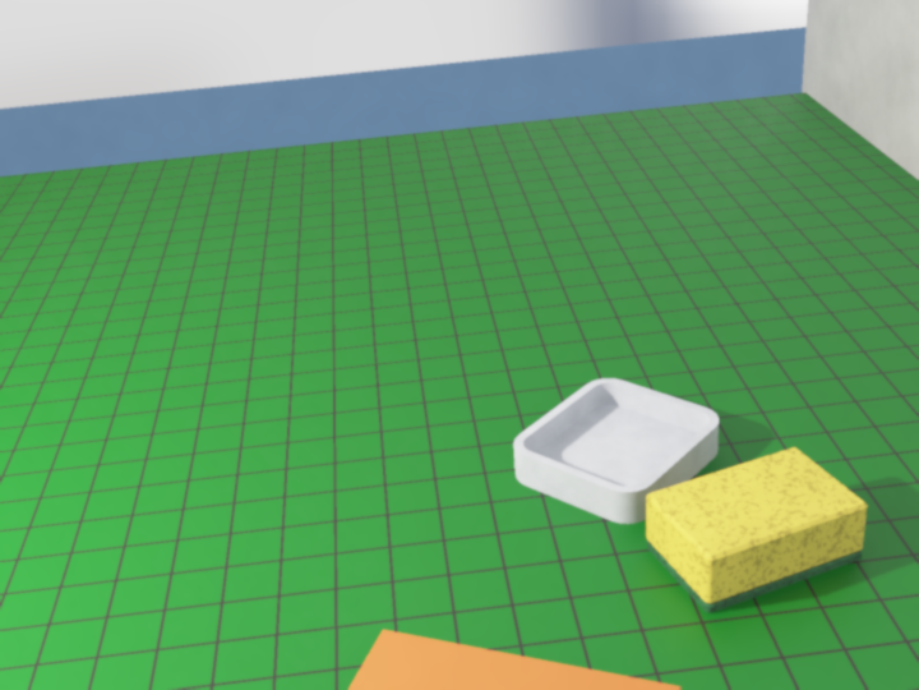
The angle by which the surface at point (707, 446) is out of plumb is 0°.
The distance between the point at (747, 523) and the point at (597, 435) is 0.17m.
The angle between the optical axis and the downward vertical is 62°.
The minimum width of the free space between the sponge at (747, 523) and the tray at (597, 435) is 0.02m.
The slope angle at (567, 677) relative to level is 0°.
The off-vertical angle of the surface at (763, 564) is 0°.
